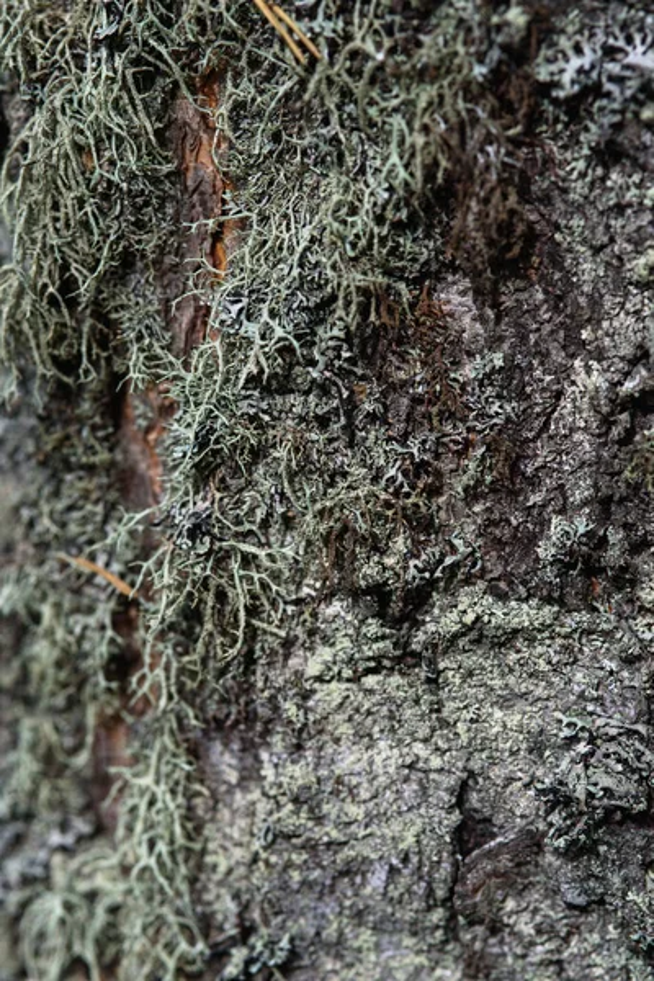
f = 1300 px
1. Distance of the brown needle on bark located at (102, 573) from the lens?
26.0 cm
